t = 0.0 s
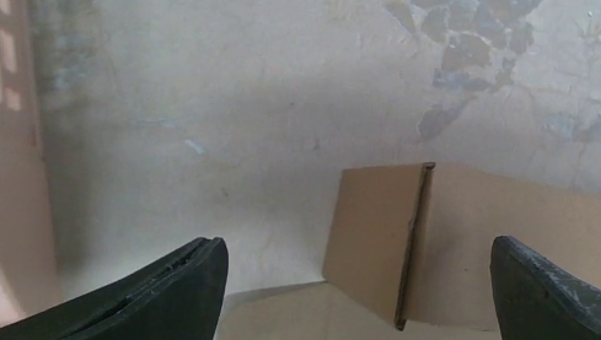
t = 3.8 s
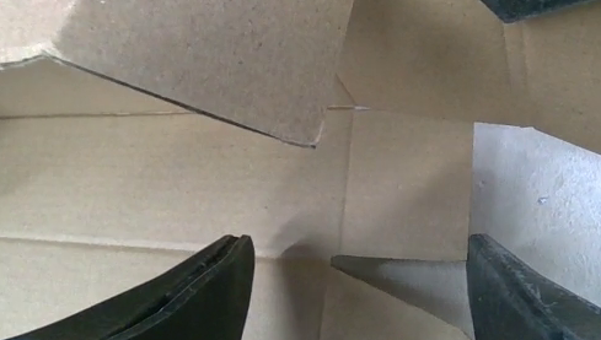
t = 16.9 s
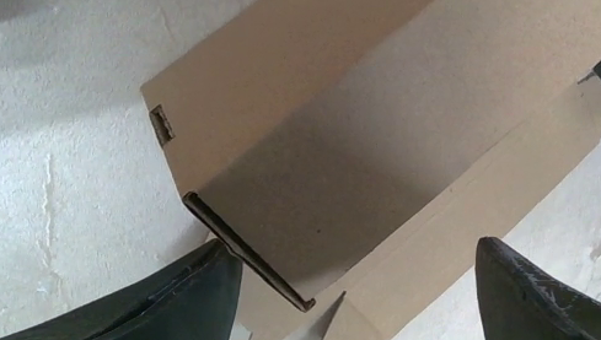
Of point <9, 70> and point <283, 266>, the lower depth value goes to point <283, 266>.
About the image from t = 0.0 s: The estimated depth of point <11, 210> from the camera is 0.172 metres.
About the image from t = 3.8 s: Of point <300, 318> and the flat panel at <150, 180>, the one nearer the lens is point <300, 318>.
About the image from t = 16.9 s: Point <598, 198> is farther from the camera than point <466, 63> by 0.194 metres.
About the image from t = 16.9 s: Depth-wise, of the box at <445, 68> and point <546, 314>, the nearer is point <546, 314>.
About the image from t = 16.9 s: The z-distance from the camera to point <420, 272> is 0.287 metres.
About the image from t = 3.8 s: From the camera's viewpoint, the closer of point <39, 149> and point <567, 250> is point <567, 250>.
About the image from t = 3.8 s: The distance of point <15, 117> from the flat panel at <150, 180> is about 0.071 metres.
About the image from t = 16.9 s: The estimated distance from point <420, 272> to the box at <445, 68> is 0.181 metres.
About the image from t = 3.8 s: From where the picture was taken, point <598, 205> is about 0.147 metres away.
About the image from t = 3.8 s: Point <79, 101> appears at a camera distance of 0.214 metres.
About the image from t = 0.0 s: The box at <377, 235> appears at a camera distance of 0.186 metres.
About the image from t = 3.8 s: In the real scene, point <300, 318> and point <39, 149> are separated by 0.127 metres, point to point.
